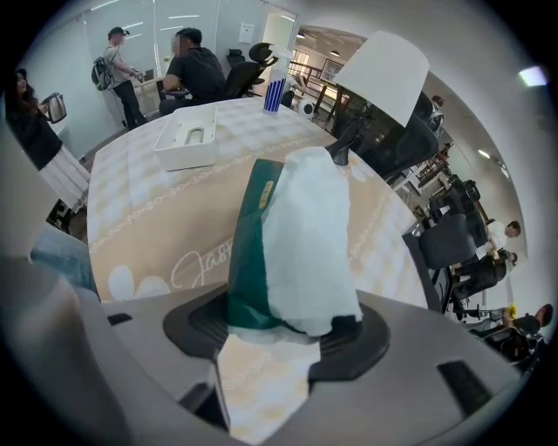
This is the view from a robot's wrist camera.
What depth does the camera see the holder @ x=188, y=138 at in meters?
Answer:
0.282m.
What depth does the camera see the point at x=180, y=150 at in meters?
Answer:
0.194m.
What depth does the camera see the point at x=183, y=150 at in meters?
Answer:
0.196m.
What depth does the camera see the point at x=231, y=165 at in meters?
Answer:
0.269m.
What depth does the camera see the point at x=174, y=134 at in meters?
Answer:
0.261m.
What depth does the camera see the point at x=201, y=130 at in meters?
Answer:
0.303m.
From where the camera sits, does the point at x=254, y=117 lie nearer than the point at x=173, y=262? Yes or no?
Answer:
No.
